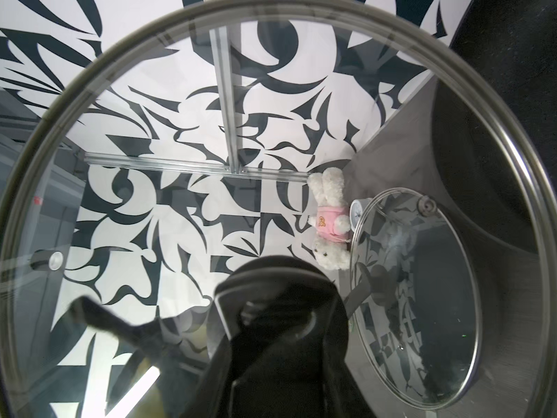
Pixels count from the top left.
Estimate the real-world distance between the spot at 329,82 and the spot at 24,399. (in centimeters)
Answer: 58.0 cm
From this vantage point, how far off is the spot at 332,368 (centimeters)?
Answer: 7.0 cm
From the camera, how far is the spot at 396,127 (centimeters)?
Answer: 52.6 cm
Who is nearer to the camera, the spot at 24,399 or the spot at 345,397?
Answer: the spot at 345,397
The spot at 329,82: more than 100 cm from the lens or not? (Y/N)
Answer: N
